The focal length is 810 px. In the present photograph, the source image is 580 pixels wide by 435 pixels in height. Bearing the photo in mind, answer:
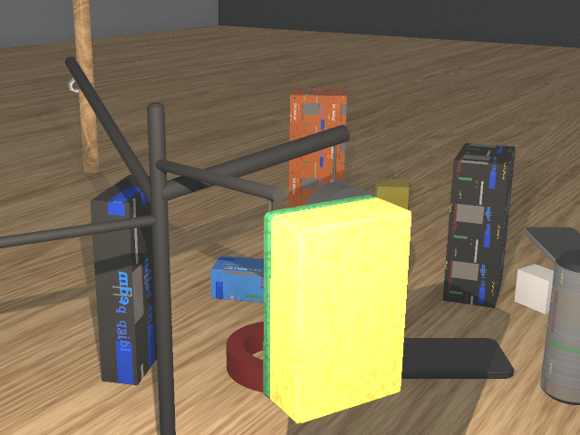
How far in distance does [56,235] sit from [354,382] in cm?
20.0

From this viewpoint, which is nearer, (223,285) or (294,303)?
(294,303)

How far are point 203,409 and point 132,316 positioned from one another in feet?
0.348

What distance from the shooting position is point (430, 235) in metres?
1.193

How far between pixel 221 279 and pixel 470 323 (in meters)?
0.288

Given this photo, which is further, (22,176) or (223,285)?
(22,176)

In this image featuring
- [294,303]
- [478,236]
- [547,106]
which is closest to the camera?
[294,303]

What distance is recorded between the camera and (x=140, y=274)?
2.453 feet

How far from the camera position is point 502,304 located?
0.960 metres

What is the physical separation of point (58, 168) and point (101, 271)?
0.862 m

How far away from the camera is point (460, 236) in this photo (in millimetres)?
936

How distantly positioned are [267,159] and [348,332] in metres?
0.179

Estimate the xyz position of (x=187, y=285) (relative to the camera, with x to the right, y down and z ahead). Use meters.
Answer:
(-0.127, 0.084, 0.999)

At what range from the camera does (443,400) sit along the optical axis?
74.9 cm

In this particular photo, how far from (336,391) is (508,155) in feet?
1.946

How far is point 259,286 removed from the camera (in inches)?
37.23

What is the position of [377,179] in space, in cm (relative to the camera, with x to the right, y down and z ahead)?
(14.0, -6.0, 129.9)

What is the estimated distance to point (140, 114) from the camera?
2066mm

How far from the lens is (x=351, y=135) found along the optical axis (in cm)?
185.1

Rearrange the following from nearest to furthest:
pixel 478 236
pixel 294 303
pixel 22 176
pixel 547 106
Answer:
pixel 294 303 < pixel 478 236 < pixel 22 176 < pixel 547 106

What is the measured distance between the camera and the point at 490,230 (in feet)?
3.026

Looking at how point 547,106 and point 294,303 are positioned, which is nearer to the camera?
point 294,303

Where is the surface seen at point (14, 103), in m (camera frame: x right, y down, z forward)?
(-0.756, -0.312, 2.199)
